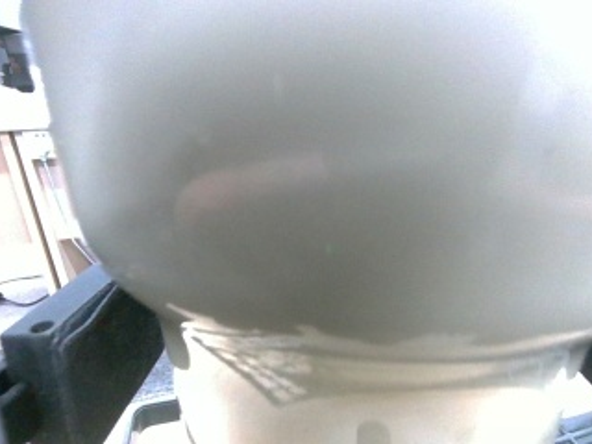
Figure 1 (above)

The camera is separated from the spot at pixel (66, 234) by 1.36 m.
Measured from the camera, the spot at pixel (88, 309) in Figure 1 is 0.07 m away.
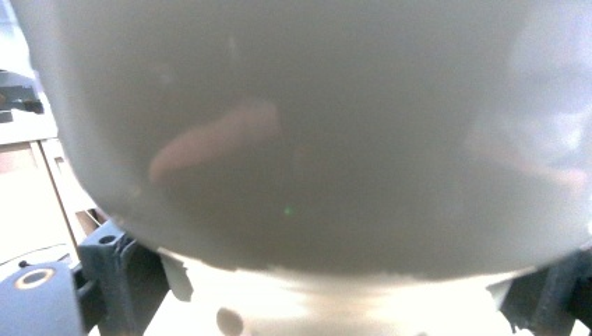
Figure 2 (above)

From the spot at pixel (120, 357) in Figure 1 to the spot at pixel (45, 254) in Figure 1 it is 1.50 m.
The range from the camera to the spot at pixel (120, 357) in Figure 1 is 0.08 m.
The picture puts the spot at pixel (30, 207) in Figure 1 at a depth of 1.29 m.
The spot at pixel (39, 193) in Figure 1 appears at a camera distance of 1.29 m.
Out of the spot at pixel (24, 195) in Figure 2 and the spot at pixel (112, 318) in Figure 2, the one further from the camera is the spot at pixel (24, 195) in Figure 2.
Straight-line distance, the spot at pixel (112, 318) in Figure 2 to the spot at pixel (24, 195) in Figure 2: 1.66 m.
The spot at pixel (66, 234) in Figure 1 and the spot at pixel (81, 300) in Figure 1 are 1.47 m apart.
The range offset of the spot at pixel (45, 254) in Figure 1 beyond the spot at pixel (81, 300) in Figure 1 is 1.29 m.
